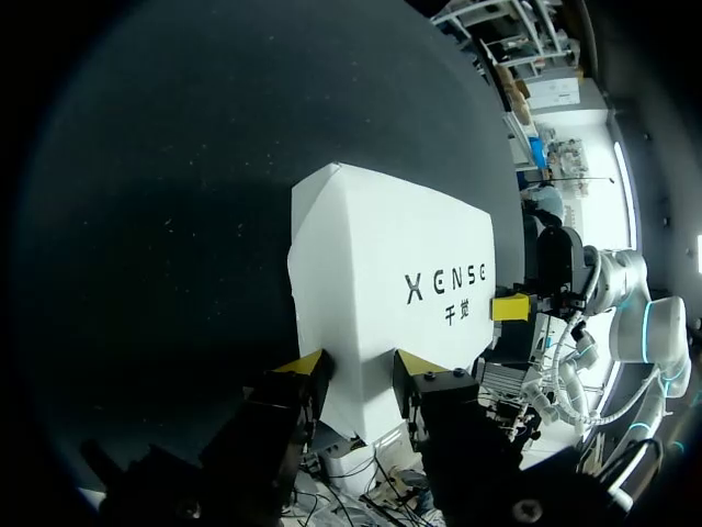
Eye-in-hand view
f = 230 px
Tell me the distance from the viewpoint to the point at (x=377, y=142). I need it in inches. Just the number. 6.4
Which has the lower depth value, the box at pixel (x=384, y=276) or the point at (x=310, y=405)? point at (x=310, y=405)
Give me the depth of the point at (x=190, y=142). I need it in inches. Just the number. 3.1
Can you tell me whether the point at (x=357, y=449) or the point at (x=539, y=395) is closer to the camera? point at (x=357, y=449)
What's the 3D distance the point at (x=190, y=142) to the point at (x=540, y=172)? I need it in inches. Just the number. 176.6
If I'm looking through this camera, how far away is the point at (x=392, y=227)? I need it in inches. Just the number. 4.4
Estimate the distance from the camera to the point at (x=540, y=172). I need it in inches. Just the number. 110.5
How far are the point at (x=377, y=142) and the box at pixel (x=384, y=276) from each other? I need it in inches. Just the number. 4.7
